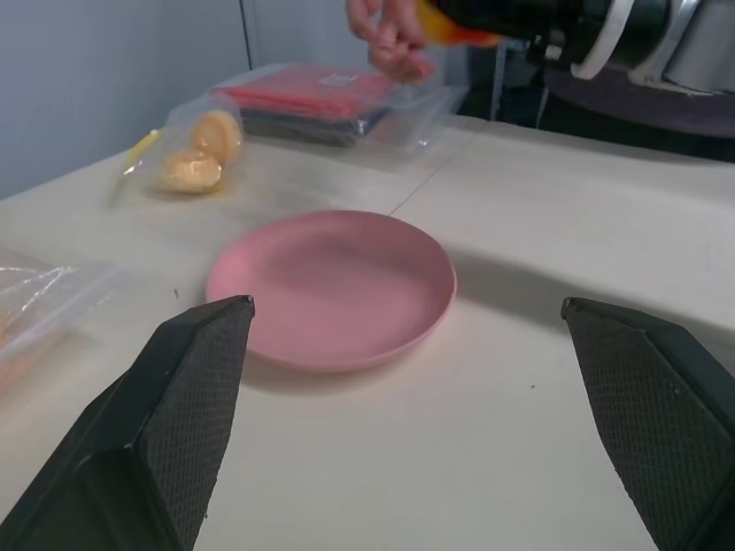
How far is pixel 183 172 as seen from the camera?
48.4 cm

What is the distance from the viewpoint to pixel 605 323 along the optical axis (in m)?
0.09

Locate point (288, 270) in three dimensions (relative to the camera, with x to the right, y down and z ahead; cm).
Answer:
(-6.9, -0.7, 38.8)

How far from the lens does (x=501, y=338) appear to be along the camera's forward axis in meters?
0.33

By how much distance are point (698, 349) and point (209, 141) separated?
1.812ft

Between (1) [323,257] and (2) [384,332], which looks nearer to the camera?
(2) [384,332]

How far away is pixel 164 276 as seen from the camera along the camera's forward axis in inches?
15.42

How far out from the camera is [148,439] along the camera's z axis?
0.190 ft

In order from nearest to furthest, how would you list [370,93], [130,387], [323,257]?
1. [130,387]
2. [323,257]
3. [370,93]

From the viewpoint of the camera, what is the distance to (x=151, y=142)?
0.57 metres

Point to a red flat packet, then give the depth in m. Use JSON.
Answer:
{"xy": [309, 98], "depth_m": 0.597}

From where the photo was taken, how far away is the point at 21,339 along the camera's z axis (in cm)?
29.4

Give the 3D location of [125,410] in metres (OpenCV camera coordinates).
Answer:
(-0.033, 0.018, 0.060)

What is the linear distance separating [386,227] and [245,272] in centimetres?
13.4

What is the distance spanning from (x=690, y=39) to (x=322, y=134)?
43.0 cm

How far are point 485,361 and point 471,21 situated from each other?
0.723ft

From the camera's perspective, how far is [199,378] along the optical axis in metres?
0.07

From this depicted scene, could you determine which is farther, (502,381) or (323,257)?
(323,257)
